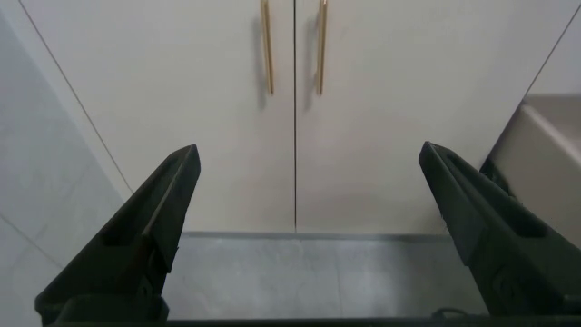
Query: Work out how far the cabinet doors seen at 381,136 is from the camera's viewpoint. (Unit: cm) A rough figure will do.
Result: 60
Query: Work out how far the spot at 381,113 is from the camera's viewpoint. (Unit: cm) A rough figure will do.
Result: 56
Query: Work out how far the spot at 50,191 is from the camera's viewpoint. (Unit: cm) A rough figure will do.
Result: 54
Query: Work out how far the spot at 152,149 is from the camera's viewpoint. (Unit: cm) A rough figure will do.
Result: 63
